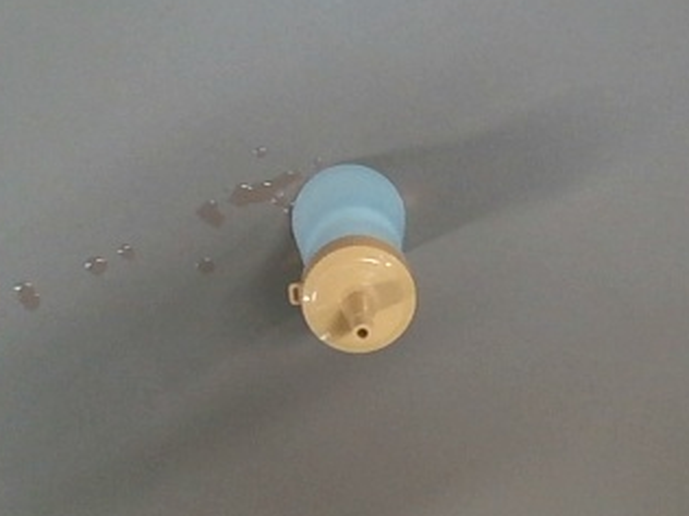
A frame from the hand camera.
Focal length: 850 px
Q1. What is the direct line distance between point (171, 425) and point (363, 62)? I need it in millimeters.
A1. 274 mm

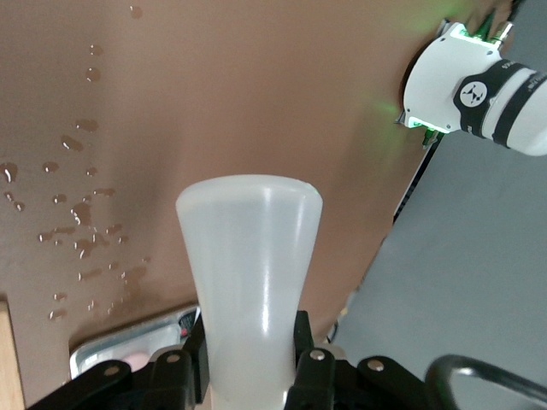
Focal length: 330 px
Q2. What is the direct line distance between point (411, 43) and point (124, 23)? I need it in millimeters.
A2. 448 mm

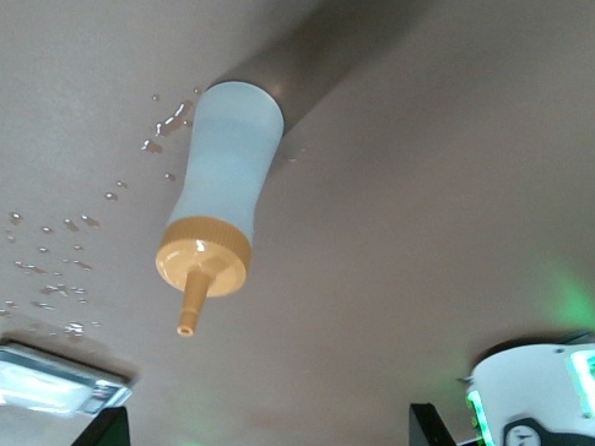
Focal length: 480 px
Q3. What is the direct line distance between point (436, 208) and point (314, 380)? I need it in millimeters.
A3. 374 mm

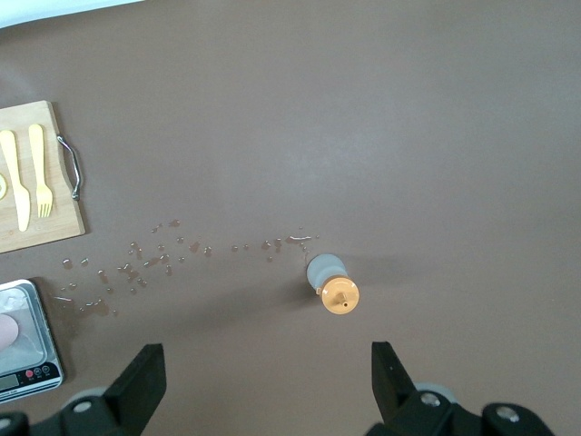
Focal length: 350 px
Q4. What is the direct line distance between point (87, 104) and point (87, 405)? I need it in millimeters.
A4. 650 mm

